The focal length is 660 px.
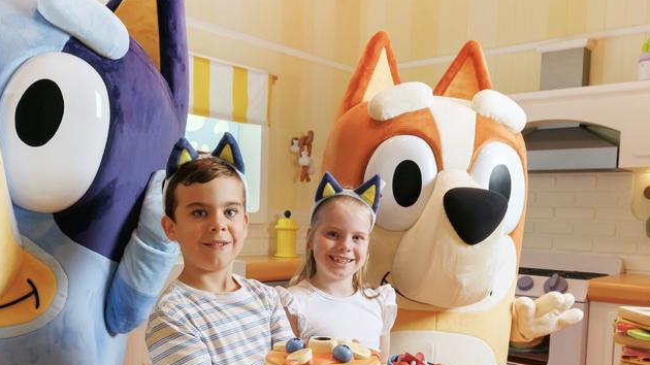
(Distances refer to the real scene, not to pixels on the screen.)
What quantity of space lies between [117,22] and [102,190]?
0.21 meters

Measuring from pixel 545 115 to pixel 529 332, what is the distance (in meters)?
2.32

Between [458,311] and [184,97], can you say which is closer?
[184,97]

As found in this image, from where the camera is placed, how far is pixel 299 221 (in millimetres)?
4029

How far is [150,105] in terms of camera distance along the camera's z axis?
88cm

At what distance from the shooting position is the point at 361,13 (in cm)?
463

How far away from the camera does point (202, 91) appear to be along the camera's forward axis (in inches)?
136

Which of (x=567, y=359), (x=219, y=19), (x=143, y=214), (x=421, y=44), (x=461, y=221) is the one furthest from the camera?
(x=421, y=44)

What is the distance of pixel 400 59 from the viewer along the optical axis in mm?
4422

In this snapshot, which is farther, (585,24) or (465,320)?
(585,24)

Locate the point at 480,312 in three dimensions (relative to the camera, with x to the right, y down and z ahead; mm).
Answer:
(308, 263, 1322)

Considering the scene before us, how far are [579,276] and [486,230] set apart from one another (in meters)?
2.30

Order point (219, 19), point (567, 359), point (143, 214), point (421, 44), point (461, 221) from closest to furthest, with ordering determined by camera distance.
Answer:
point (143, 214) → point (461, 221) → point (567, 359) → point (219, 19) → point (421, 44)

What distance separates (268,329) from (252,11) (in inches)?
120

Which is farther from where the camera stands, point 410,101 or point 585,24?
point 585,24

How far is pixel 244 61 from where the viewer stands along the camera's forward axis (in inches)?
148

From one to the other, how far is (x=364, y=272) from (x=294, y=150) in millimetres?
2747

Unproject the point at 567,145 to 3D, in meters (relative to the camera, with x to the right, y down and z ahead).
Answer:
(1.21, -0.17, 3.44)

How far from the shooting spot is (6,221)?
0.70m

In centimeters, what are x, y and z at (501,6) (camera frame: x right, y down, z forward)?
(101, -101, 402)

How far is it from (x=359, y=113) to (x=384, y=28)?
3.27 meters

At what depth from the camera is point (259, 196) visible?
385cm

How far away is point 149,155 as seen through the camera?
0.88 m
